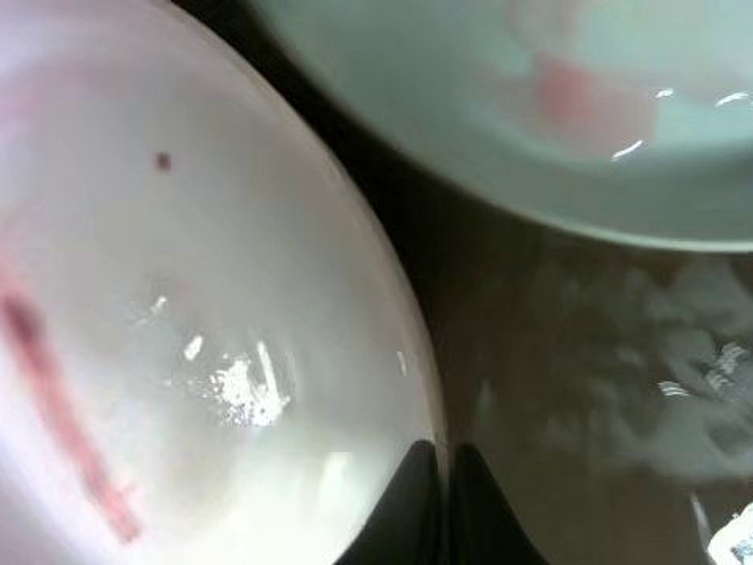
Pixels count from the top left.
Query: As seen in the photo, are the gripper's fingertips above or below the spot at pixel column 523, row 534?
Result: above
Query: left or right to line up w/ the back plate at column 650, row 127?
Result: right
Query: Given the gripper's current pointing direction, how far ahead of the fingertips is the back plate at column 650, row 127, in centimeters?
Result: roughly 3.3 cm
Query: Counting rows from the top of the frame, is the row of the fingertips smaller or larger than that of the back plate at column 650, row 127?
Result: larger
